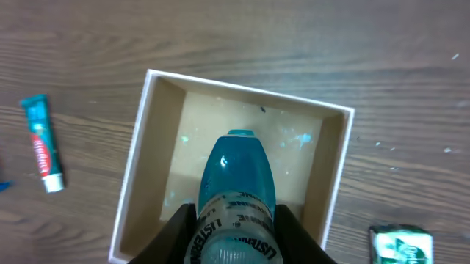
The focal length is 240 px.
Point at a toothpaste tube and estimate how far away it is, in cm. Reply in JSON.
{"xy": [41, 144], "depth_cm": 33.1}
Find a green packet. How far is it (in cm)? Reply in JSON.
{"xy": [400, 246], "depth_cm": 25.5}
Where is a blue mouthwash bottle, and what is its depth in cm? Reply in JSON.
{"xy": [239, 176], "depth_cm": 10.8}
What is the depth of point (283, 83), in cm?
30.6
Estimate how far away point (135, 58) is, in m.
0.336
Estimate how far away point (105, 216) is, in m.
0.335
